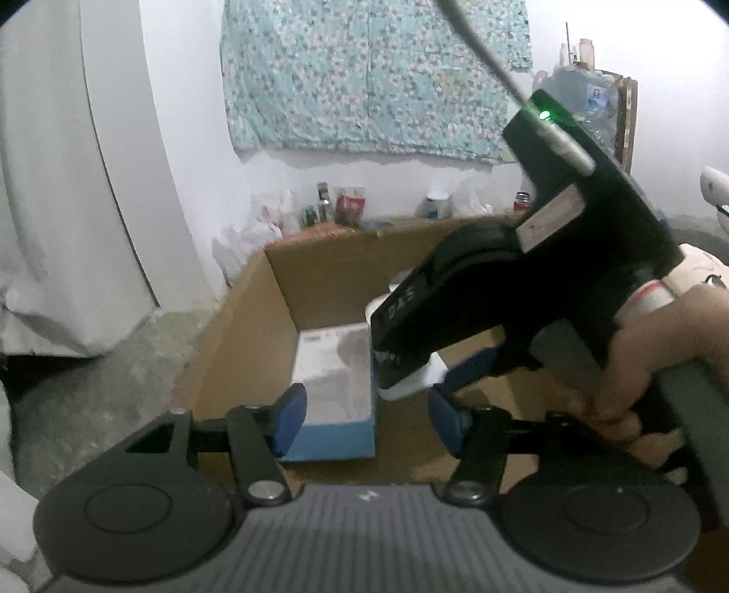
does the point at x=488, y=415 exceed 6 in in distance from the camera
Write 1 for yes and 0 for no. 0
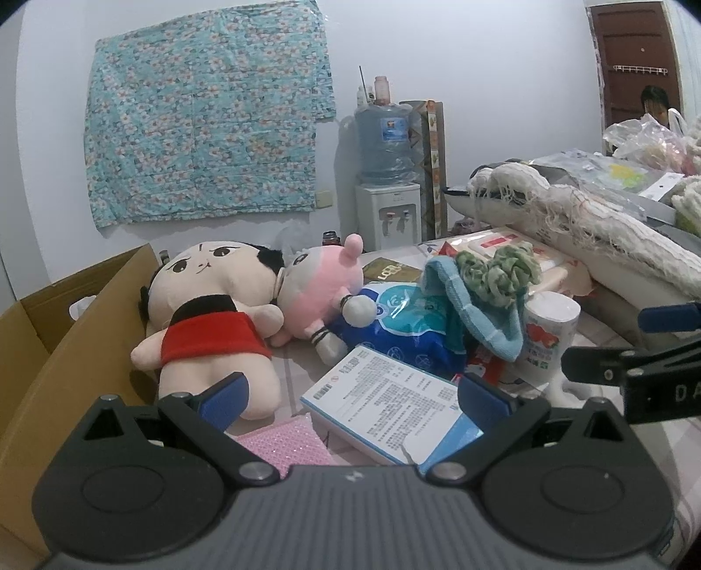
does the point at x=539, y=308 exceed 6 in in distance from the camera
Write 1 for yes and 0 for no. 1
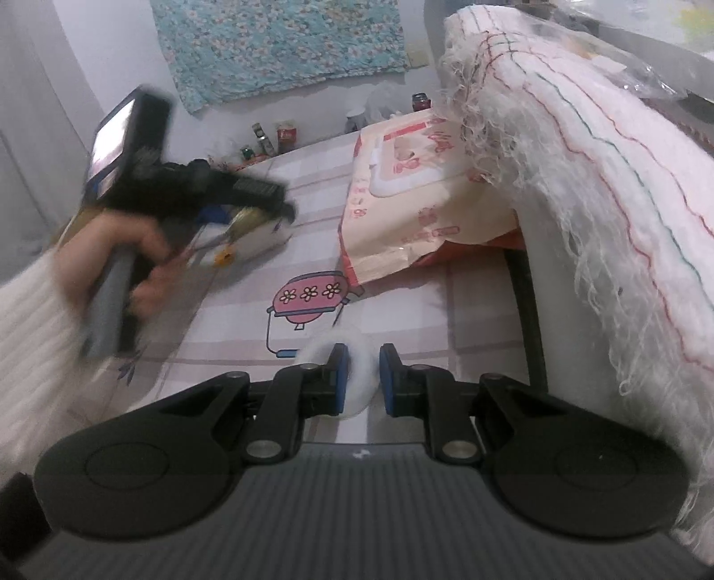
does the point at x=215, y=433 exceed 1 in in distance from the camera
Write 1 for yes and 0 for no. 1
